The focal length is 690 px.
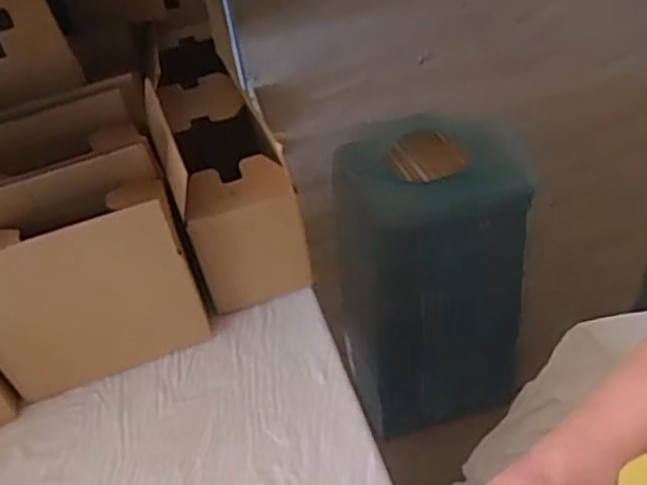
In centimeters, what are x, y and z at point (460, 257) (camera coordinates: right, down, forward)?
(24.7, 2.7, 125.9)

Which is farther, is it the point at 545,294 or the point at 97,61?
the point at 545,294

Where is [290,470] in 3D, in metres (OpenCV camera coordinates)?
(-0.035, 0.238, 0.724)

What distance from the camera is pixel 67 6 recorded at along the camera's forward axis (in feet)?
3.214

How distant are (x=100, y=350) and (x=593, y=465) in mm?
585

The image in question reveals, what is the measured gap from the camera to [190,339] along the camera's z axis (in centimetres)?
84.6

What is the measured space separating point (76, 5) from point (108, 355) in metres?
0.503

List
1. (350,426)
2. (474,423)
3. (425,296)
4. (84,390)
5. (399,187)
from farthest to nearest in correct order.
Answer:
1. (474,423)
2. (425,296)
3. (399,187)
4. (84,390)
5. (350,426)

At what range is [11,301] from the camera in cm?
72.1

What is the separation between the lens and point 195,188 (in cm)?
78.8

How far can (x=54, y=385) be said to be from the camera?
2.697 feet

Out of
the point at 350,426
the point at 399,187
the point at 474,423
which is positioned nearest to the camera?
the point at 350,426

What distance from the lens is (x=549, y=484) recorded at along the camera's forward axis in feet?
1.299

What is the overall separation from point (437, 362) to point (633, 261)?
696 mm

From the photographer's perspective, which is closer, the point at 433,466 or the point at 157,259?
the point at 157,259

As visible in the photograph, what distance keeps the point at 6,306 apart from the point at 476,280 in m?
0.848

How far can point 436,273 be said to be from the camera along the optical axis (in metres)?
1.289

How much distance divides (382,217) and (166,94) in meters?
0.404

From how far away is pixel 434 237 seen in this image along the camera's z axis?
1219 millimetres

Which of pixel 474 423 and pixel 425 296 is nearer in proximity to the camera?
pixel 425 296

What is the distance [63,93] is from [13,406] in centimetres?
38.0

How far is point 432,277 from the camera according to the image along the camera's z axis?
129.4 cm

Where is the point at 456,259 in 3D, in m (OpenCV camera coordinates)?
(0.241, 0.030, 1.263)
